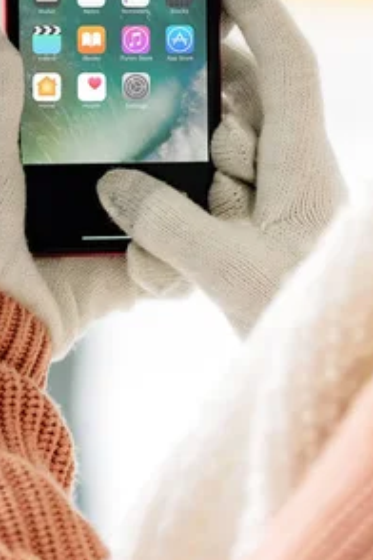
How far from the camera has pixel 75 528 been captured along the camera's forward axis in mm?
655

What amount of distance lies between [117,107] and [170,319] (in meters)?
1.54

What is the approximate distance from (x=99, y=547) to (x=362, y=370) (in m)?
0.17

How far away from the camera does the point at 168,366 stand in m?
2.29

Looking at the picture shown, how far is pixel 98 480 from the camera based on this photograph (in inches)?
83.3

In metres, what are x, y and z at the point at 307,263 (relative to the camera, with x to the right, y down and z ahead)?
(0.04, -0.01, 0.57)

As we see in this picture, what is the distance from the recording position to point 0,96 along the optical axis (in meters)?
0.82

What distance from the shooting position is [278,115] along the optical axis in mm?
840

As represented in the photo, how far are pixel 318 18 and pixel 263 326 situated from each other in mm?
3785

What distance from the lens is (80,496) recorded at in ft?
6.81

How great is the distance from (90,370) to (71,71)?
1462mm

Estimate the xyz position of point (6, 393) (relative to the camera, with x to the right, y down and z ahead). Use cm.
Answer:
(-7, 5, 70)

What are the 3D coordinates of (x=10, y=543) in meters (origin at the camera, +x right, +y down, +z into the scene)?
(-0.06, 0.10, 0.62)

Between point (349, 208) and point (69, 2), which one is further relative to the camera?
point (69, 2)

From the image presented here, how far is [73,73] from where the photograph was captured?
2.82 feet

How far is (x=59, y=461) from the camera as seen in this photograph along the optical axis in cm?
73

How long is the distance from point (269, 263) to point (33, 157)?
0.42 feet

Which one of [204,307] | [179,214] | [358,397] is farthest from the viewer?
[204,307]

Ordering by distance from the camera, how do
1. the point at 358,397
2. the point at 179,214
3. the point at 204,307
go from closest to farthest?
1. the point at 358,397
2. the point at 179,214
3. the point at 204,307

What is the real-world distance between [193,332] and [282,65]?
150cm

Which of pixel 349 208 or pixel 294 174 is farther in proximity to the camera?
pixel 294 174

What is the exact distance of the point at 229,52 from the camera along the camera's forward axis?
34.9 inches

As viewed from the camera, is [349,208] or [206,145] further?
[206,145]
